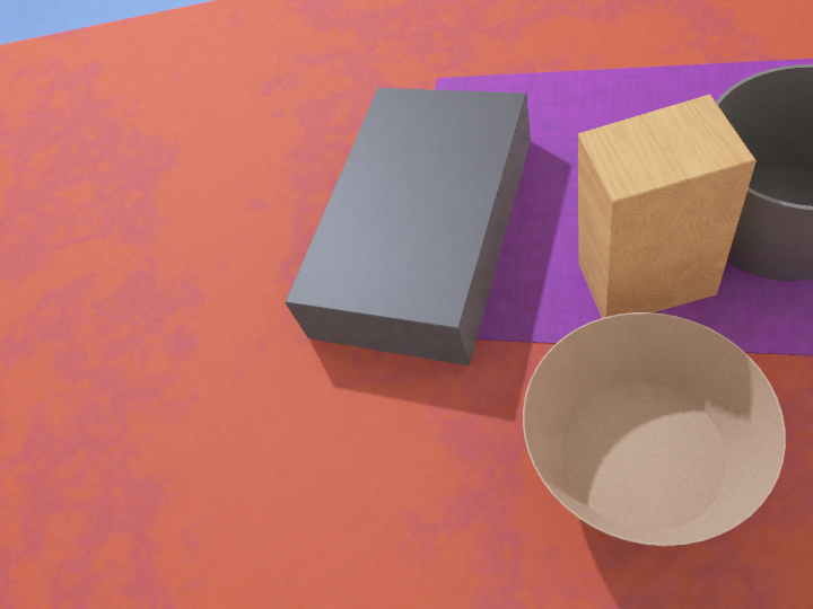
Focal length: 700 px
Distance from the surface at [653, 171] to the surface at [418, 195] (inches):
8
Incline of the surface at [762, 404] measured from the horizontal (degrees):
73
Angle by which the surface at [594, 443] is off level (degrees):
0
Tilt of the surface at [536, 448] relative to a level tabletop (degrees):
72
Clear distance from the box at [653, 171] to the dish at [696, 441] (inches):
1
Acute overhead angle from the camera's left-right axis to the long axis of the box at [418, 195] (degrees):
73
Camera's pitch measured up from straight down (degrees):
35
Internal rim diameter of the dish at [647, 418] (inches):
6
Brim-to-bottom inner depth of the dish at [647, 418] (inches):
2
